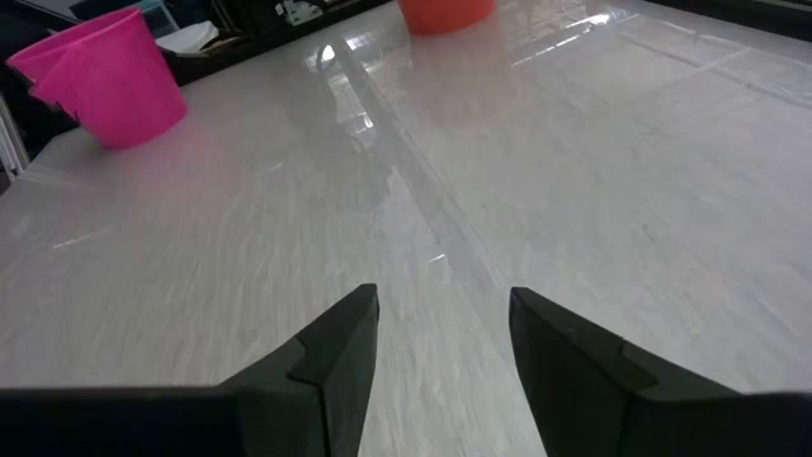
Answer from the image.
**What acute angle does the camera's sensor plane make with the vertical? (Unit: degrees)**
42

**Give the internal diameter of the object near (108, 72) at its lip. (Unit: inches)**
5.4

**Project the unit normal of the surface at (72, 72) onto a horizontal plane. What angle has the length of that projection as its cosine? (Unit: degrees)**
15

